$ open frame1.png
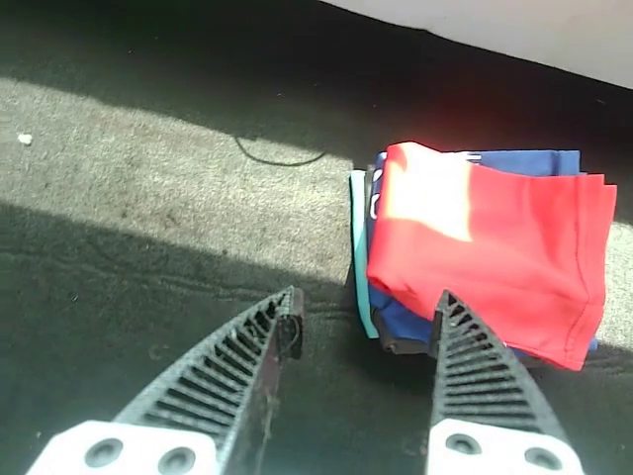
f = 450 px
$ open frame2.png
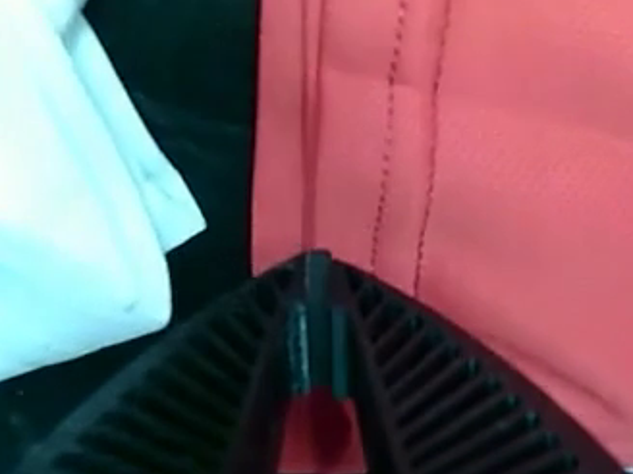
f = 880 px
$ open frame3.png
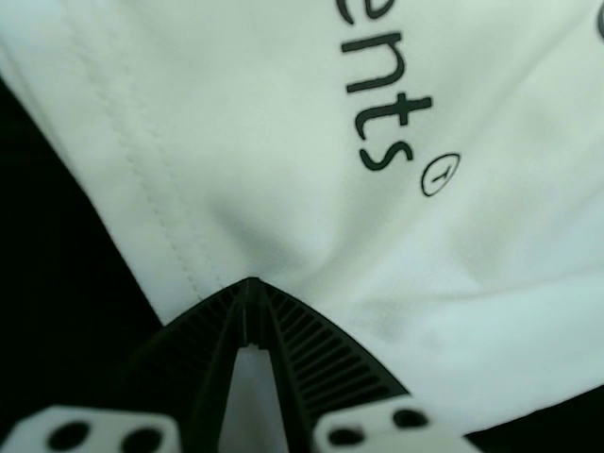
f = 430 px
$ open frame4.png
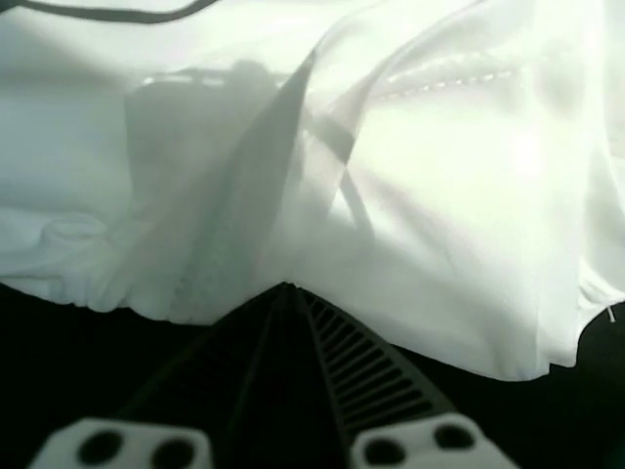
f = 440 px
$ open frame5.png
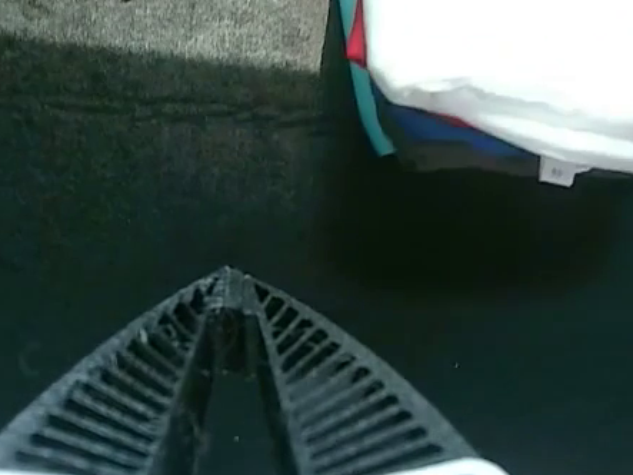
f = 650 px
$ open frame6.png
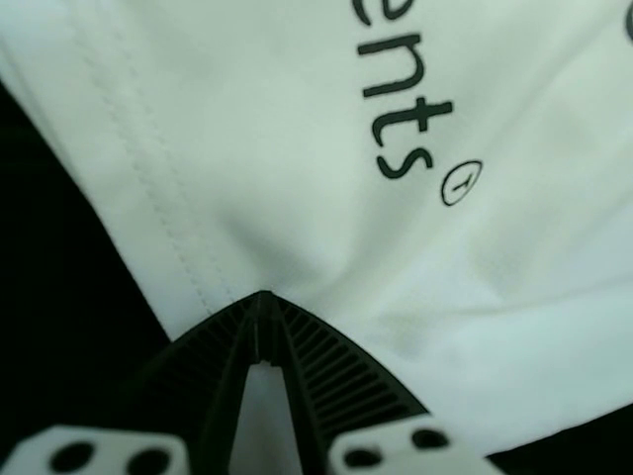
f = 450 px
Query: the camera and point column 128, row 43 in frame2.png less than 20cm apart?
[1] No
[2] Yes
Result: [2] Yes
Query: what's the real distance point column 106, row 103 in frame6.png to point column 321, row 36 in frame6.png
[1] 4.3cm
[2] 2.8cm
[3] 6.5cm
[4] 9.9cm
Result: [3] 6.5cm
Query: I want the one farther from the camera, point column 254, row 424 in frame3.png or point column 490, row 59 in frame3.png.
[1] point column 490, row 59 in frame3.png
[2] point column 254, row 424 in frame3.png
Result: [2] point column 254, row 424 in frame3.png
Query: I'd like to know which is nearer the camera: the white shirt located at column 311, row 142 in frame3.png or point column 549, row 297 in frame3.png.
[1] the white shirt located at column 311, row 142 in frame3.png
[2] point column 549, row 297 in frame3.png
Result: [1] the white shirt located at column 311, row 142 in frame3.png
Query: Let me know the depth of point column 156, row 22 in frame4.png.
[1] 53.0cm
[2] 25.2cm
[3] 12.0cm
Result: [3] 12.0cm
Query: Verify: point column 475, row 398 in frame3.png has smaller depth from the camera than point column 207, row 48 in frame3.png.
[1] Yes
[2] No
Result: [2] No
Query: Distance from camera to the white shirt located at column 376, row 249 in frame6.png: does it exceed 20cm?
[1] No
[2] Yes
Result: [1] No
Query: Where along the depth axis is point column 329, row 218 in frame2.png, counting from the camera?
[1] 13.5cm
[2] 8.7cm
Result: [1] 13.5cm
